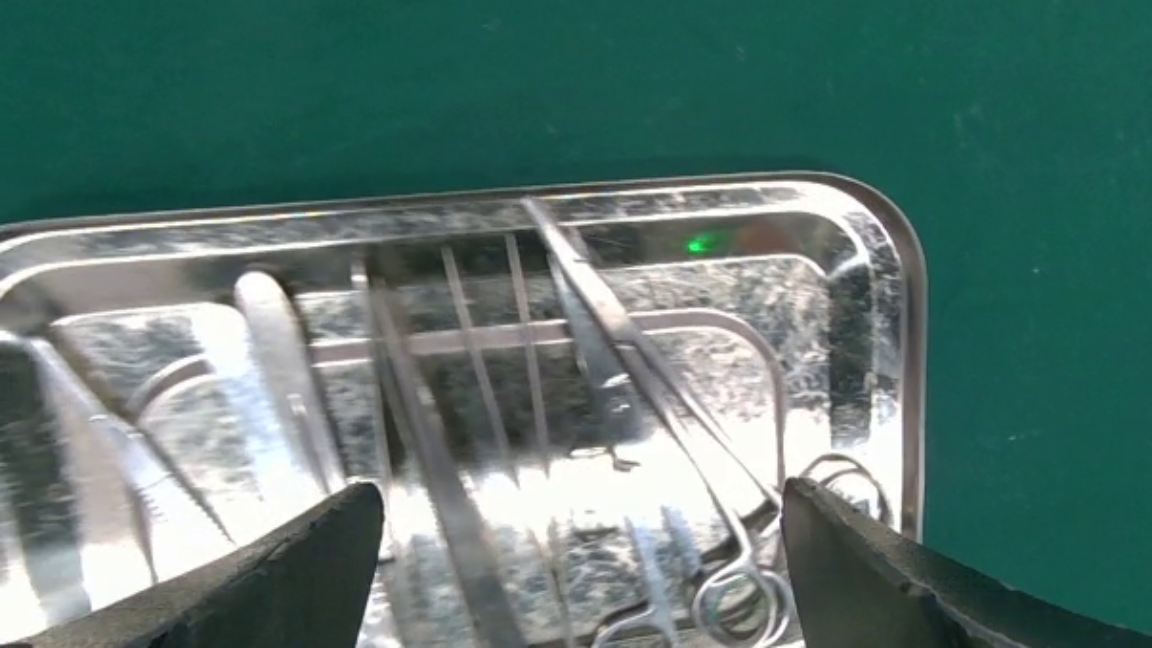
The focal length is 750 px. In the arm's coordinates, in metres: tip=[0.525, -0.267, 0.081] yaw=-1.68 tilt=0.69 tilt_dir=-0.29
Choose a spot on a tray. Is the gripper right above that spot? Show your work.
Tray: pixel (778, 285)
Where the gripper would land: (560, 425)
Gap right in the picture: about 0.059 m
Gap up in the picture: about 0.038 m
Picture right, in the arm's axes = (cos(yaw), sin(yaw)) = (cos(-1.68), sin(-1.68)) = (-0.109, -0.994)
Picture up, in the arm's axes = (-sin(yaw), cos(yaw)) = (0.994, -0.109)
Move = gap right * picture right + gap up * picture up = 0.059 * (-0.109, -0.994) + 0.038 * (0.994, -0.109) = (0.031, -0.063) m
Goal = tip + move = (0.525, -0.267) + (0.031, -0.063) = (0.556, -0.330) m
Length of the move = sqrt(0.031^2 + (-0.063)^2) = 0.070 m
Lined up (within 0.02 m)? 0.070 >= 0.02, so no
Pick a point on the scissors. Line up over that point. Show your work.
Scissors: pixel (646, 369)
Where the gripper would land: (560, 425)
Gap right in the picture: about 0.023 m
Gap up in the picture: about 0.016 m
Picture right, in the arm's axes = (cos(yaw), sin(yaw)) = (cos(-1.68), sin(-1.68)) = (-0.109, -0.994)
Picture up, in the arm's axes = (-sin(yaw), cos(yaw)) = (0.994, -0.109)
Move = gap right * picture right + gap up * picture up = 0.023 * (-0.109, -0.994) + 0.016 * (0.994, -0.109) = (0.013, -0.025) m
Goal = tip + move = (0.525, -0.267) + (0.013, -0.025) = (0.538, -0.292) m
Length of the move = sqrt(0.013^2 + (-0.025)^2) = 0.028 m
Lined up already (within 0.02 m)? 0.028 >= 0.02, so no
